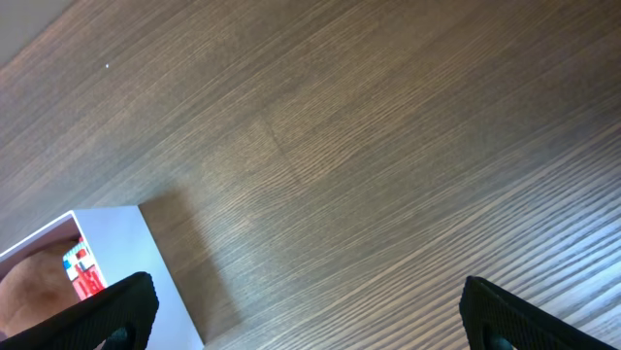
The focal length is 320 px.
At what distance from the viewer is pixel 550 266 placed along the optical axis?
0.309 m

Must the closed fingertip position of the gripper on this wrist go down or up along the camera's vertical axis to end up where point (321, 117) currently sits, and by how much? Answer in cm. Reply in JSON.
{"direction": "up", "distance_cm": 9.9}

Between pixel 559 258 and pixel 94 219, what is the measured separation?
1.538 ft

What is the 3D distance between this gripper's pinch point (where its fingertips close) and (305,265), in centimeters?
26.5

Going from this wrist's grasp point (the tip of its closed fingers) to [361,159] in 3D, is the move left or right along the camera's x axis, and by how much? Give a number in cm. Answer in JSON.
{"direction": "right", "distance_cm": 5.9}

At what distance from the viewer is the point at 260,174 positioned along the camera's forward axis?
0.365m

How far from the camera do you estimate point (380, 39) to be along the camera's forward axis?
348 millimetres

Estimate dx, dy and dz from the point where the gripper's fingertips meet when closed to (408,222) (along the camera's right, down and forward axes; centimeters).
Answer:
(10.8, 1.6, 23.9)

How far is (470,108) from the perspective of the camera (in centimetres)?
32.9

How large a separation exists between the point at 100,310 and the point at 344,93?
0.319 m

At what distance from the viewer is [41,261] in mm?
339

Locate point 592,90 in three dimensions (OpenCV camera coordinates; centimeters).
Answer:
(28.2, -8.2, 30.9)

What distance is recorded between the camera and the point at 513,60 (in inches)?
12.73

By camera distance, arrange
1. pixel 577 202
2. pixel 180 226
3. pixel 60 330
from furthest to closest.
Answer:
pixel 180 226, pixel 577 202, pixel 60 330

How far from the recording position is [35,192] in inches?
16.52

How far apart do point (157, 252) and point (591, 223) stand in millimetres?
468

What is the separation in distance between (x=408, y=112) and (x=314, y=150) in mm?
110

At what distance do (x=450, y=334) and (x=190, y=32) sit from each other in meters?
0.455

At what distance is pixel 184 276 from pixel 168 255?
1.31 inches

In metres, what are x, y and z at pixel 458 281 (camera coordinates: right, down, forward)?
(0.156, 0.111, 0.323)

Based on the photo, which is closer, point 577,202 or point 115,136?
point 577,202

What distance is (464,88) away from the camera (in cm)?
33.1

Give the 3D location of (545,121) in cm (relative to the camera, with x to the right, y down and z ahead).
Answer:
(24.1, -5.3, 31.5)

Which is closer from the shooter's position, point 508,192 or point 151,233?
point 508,192

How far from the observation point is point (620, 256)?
11.78 inches

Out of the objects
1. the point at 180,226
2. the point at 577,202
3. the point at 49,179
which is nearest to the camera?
the point at 577,202

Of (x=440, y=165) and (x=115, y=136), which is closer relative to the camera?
(x=440, y=165)
